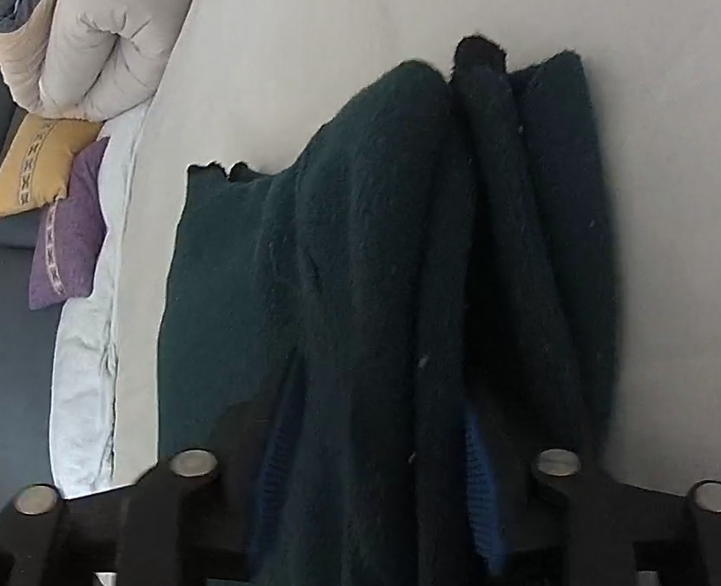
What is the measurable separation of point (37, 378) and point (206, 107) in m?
1.13

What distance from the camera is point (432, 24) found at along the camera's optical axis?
21.9cm

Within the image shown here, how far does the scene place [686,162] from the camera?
0.12m

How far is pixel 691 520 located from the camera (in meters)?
0.07

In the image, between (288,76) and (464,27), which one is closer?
(464,27)

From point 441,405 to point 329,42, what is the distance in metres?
0.27

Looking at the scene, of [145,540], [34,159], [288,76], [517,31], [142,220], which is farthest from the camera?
[34,159]

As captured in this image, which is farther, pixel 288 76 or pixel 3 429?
pixel 3 429

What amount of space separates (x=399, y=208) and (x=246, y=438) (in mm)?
56

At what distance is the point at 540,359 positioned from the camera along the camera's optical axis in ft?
0.35

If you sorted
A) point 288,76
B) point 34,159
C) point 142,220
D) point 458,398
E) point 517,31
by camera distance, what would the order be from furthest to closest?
1. point 34,159
2. point 142,220
3. point 288,76
4. point 517,31
5. point 458,398

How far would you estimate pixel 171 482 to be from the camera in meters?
0.08

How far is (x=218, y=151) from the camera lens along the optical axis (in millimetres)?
501

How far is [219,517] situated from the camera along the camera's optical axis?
0.07 meters

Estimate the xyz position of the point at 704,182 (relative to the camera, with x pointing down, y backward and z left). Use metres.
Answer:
(-0.025, -0.111, -0.084)

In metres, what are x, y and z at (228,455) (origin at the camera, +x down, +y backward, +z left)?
(0.027, -0.084, 0.021)

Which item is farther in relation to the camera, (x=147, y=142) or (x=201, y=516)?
(x=147, y=142)

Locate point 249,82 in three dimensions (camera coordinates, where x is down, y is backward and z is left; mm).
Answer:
(-183, -446, 99)

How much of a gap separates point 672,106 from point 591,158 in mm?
28

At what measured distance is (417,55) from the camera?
8.93 inches

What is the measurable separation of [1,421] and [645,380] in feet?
5.43

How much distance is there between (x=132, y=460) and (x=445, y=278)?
31.78 inches

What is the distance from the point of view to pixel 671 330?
0.12 meters
